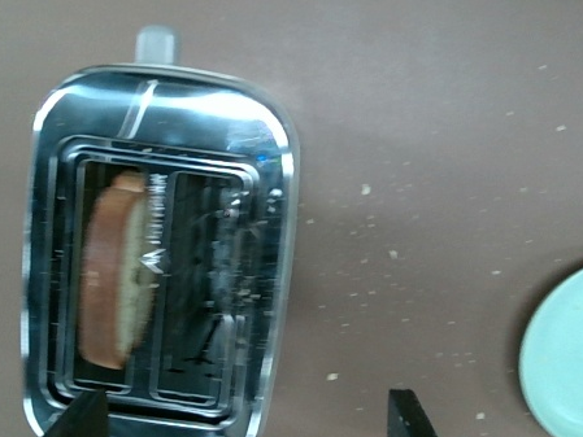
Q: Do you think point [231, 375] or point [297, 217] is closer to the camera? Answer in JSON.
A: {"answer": "point [231, 375]"}
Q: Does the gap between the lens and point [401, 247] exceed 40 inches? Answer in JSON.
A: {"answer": false}
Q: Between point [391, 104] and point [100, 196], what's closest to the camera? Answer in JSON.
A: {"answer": "point [100, 196]"}
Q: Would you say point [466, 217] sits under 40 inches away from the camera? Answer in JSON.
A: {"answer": true}
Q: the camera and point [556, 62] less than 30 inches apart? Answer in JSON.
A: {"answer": true}
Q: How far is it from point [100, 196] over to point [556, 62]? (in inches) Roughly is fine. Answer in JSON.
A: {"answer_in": 16}
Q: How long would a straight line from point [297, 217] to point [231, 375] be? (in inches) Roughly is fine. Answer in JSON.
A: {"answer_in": 8}
